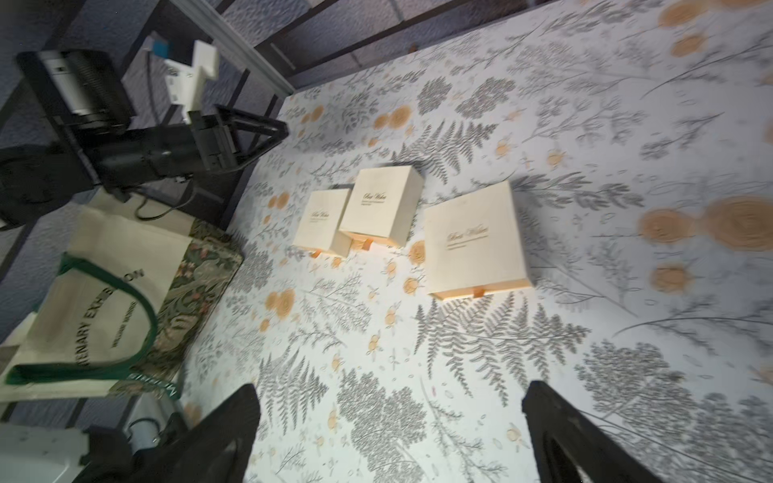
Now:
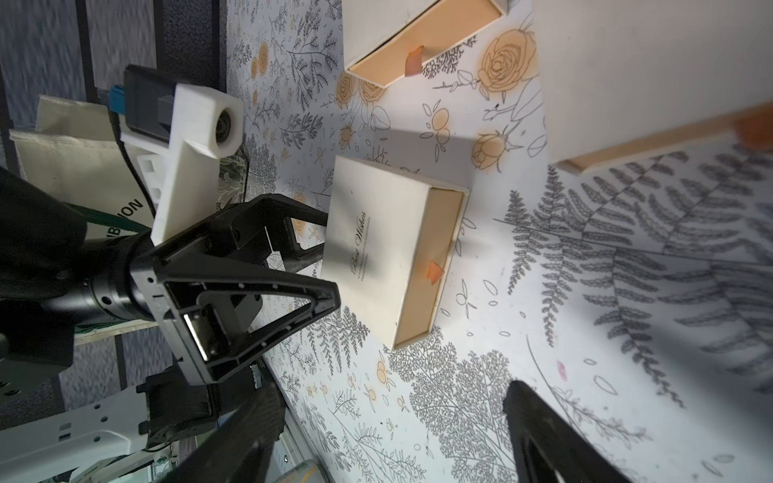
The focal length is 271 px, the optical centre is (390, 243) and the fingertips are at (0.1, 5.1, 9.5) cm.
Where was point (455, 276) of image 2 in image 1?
[390, 346]
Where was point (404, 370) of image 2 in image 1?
[350, 413]
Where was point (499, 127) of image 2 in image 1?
[415, 277]
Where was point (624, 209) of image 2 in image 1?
[455, 316]
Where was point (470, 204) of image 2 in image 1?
[400, 309]
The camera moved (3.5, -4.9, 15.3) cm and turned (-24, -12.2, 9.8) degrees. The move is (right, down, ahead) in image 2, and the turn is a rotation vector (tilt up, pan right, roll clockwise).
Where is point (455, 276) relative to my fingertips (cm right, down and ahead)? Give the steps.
In image 1: (390, 346)
Lens distortion: small, but non-square pixels can throw off triangulation
Depth ≈ 16.3 cm
Right of the camera ≈ 4.0 cm
Down from the camera ≈ 1.8 cm
Offset = (right, down, depth) - fingertips = (4.0, 1.8, 16.3) - (0.1, 5.1, 9.5) = (3.9, -3.3, 6.8) cm
Between the fingers? no
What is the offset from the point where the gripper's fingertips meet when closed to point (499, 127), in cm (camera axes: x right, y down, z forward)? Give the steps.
In image 1: (415, 277)
Lens distortion: small
Without the rotation = (415, 277) rotated by (24, 12.2, -9.8) degrees = (474, 149)
Parallax in x = 474 - 499 = -25 px
Pixels from centre = 474 - 390 = 84 px
Depth = (focal length × move right - pixels from centre × move ahead) / parallax = (271 × 3.5 - 84 × 15.3) / (-25) = (948.5 - 1285.2) / (-25) = -336.7 / (-25) = 13.5 cm
Right of the camera ≈ 5.4 cm
Down from the camera ≈ -5.3 cm
Offset = (right, down, depth) - fingertips = (5.4, -5.3, 13.5) - (0.1, 5.1, 9.5) = (5.3, -10.4, 4.0) cm
Between the fingers? no
